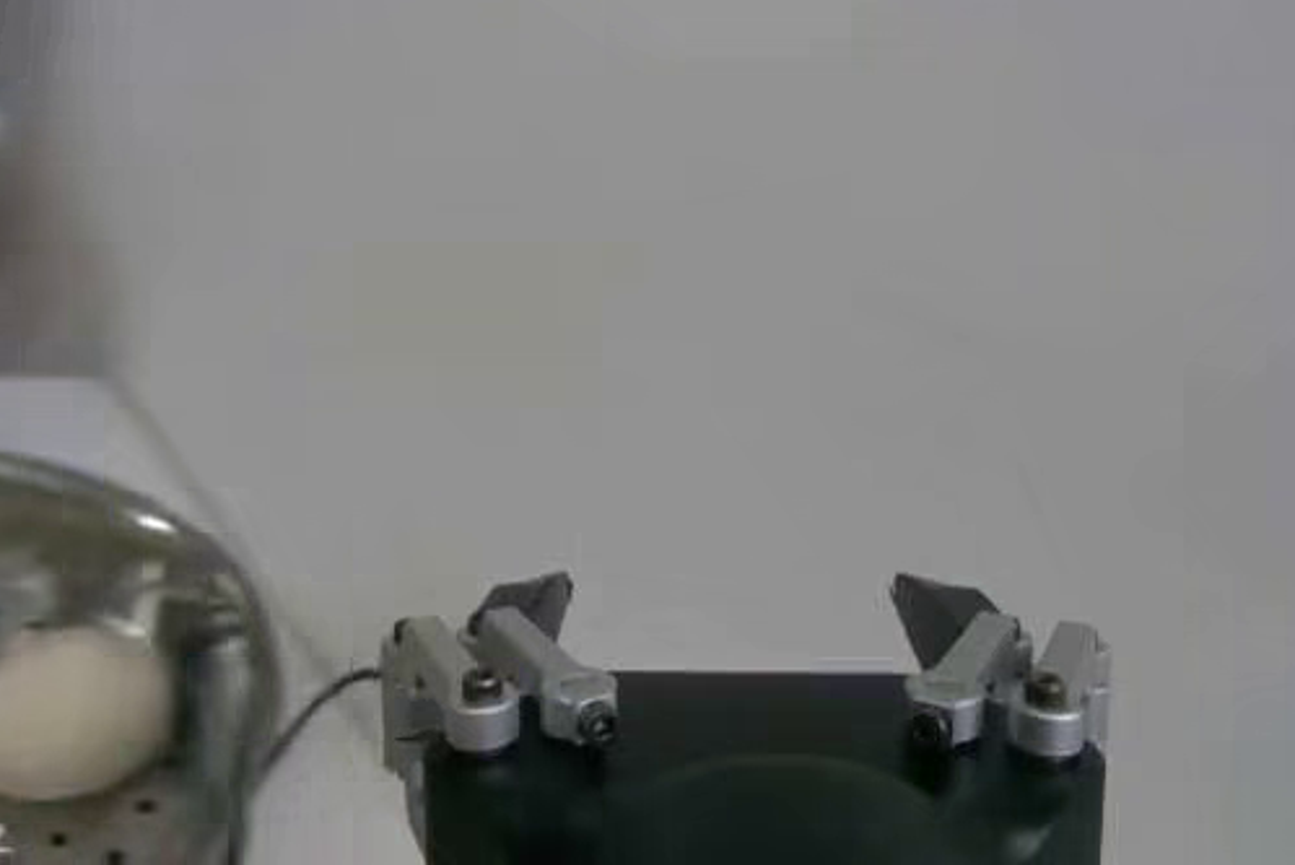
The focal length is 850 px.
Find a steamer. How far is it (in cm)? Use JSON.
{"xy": [206, 590], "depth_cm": 39.2}
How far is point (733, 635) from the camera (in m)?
0.441
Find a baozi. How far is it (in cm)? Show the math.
Pixel: (66, 710)
Opposite edges: (62, 629), (62, 798)
Apparent size = 798 - 629 = 169 px
True size ≈ 6.8 cm
Distance from the camera = focal length × true size / apparent size = 850 × 6.8 / 169 = 34.2 cm
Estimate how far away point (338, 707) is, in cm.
62.6
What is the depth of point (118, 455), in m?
0.766
